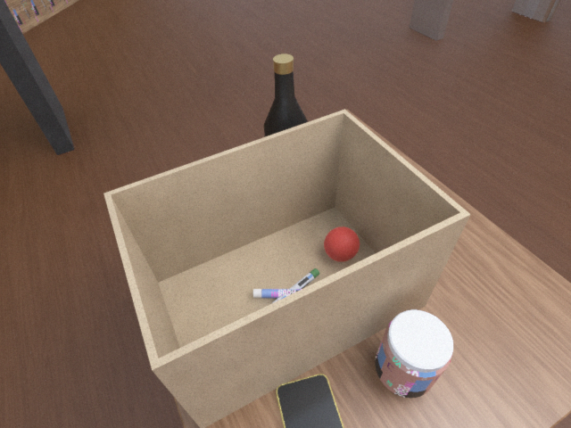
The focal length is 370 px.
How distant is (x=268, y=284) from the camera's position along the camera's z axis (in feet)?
2.09

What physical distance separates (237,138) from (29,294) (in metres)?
1.14

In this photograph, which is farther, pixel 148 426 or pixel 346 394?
pixel 148 426

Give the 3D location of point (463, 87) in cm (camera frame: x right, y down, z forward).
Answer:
(102.4, -72.8, 218.5)

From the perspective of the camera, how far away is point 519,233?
4.813 feet

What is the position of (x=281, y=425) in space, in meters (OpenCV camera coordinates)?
(-0.006, 0.281, 0.496)

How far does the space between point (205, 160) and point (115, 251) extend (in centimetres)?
112.4

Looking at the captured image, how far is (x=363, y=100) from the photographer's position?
213.9 cm

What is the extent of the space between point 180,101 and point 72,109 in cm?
64.9

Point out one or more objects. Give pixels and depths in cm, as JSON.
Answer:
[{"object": "jar", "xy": [413, 353], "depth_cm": 44.9}]

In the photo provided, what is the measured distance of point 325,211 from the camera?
0.75 metres

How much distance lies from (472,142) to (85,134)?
2.02 metres

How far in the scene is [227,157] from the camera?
539 mm

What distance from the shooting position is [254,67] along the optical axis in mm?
2459

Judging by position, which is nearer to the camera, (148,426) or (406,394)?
(406,394)

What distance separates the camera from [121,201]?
50.2cm

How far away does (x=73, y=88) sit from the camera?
2369 millimetres

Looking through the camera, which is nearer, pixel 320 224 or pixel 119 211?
pixel 119 211
